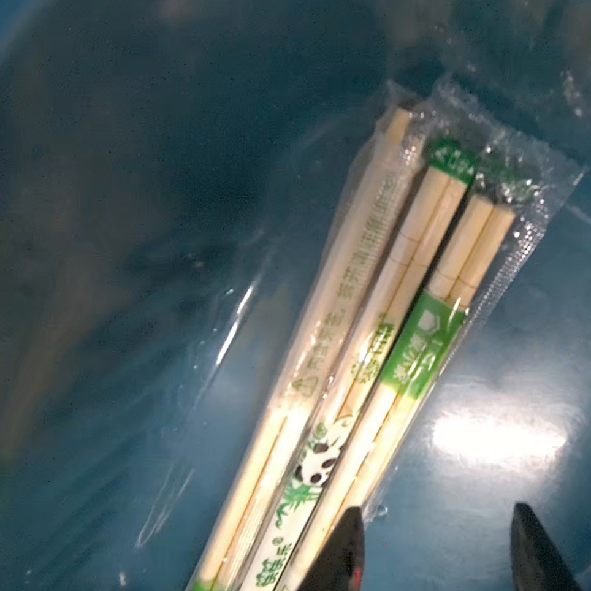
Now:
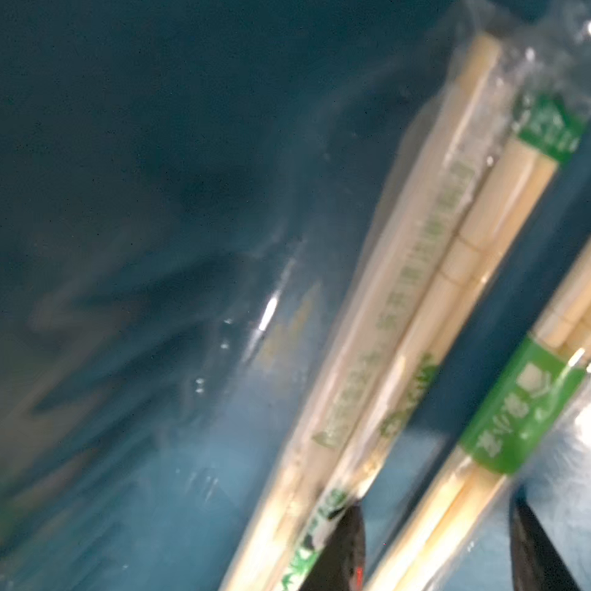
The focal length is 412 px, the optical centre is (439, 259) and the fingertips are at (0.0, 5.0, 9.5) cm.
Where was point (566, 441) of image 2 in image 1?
[473, 381]
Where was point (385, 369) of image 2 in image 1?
[349, 330]
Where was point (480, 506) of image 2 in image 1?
[403, 425]
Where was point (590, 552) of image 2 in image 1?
[505, 476]
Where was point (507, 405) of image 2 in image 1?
[412, 343]
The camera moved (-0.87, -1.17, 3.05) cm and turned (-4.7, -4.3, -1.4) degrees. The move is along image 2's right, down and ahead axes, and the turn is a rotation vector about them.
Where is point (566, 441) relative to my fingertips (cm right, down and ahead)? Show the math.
In image 1: (473, 381)
Lens distortion: small
With the camera's turn undone = (473, 381) rotated by (4.7, 4.3, 1.4) degrees = (501, 347)
Parallax in y = 347 - 441 = -94 px
Pixels from centre = 347 - 259 = 88 px
Depth = (focal length * move down - pixels from centre * move ahead) / parallax = (412 * (-1.17) - 88 * 3.05) / (-94) = (-482.04 - 268.4) / (-94) = -750.44 / (-94) = 8.0 cm
Right of the camera ≈ 2.5 cm
Down from the camera ≈ 3.3 cm
From the fingertips = (right, down, depth) - fingertips = (2.5, 3.3, 8.0) - (0.0, 5.0, 9.5) = (2.5, -1.7, -1.5) cm
Between the fingers? no
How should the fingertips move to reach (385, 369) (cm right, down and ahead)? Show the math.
In image 1: (349, 330)
Lens distortion: small
With the camera's turn undone = (349, 330) rotated by (4.7, 4.3, 1.4) degrees = (380, 293)
Parallax in y = 293 - 369 = -76 px
Pixels from centre = 293 - 259 = 34 px
Depth = (focal length * move down - pixels from centre * move ahead) / parallax = (412 * (-1.17) - 34 * 3.05) / (-76) = (-482.04 - 103.7) / (-76) = -585.74 / (-76) = 7.7 cm
Right of the camera ≈ -1.0 cm
Down from the camera ≈ 1.9 cm
From the fingertips = (right, down, depth) - fingertips = (-1.0, 1.9, 7.7) - (0.0, 5.0, 9.5) = (-1.0, -3.1, -1.8) cm
Between the fingers? no
